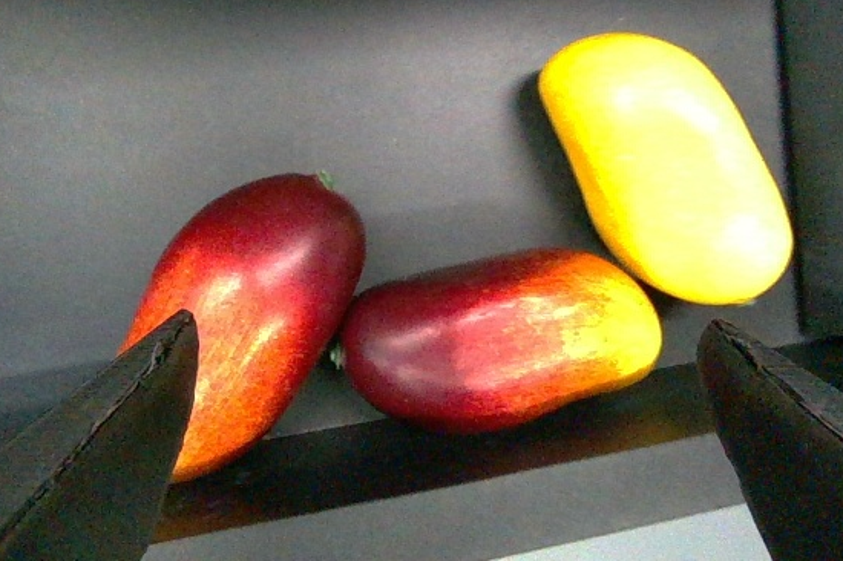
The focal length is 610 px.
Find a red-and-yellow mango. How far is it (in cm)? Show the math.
Position in the image: (497, 339)
Opposite edges: (350, 378), (651, 306)
Size in pixels = sqrt((651 - 350)^2 + (378 - 306)^2) = 309 px
True size ≈ 11.3 cm
Distance from the camera = focal length * true size / size in pixels = 610 * 11.3 / 309 = 22.3 cm
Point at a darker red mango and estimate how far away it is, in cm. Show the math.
Position in the image: (252, 318)
Opposite edges: (155, 268), (310, 372)
Size in pixels = sqrt((310 - 155)^2 + (372 - 268)^2) = 187 px
True size ≈ 6.3 cm
Distance from the camera = focal length * true size / size in pixels = 610 * 6.3 / 187 = 20.6 cm
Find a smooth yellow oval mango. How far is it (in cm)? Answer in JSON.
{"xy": [665, 170], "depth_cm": 22.0}
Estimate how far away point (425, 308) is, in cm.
21.0
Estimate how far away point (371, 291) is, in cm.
22.3
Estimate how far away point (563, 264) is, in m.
0.222
